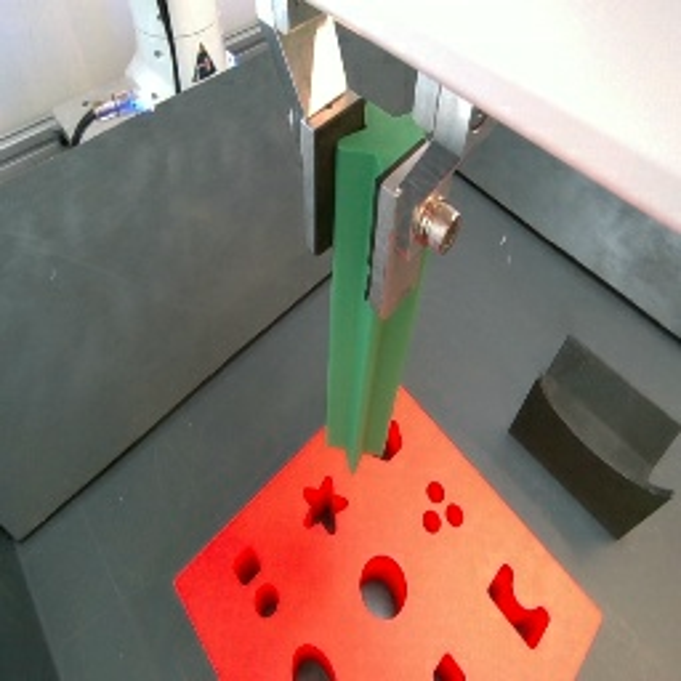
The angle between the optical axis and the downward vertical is 38°.
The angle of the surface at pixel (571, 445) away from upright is 0°.
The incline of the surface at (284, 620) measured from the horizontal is 1°.
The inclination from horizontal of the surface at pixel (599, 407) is 50°.
